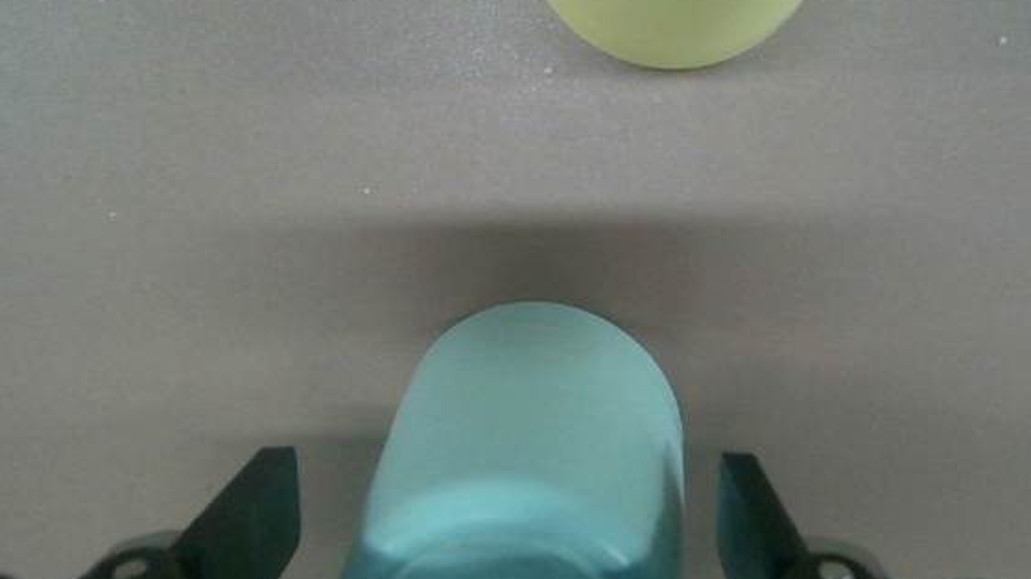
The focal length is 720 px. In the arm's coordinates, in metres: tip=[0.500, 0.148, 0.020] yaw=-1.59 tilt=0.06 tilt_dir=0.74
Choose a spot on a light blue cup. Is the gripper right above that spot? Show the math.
Light blue cup: pixel (524, 517)
Spot straight below the gripper: (516, 470)
Error right in the image ≈ 0.008 m
Error up in the image ≈ 0.016 m (as if seen from straight overhead; perspective puts the point's pixel below the landing spot)
Image right, in the arm's axes = (cos(yaw), sin(yaw)) = (cos(-1.59), sin(-1.59)) = (-0.019, -1.000)
Image up, in the arm's axes = (-sin(yaw), cos(yaw)) = (1.000, -0.019)
Move = error right * image right + error up * image up = 0.008 * (-0.019, -1.000) + 0.016 * (1.000, -0.019) = (0.016, -0.008) m
Target = tip + move = (0.500, 0.148) + (0.016, -0.008) = (0.516, 0.140) m
Length of the move = sqrt(0.016^2 + (-0.008)^2) = 0.018 m
Lined up (within 0.02 m)? 0.018 < 0.02, so yes
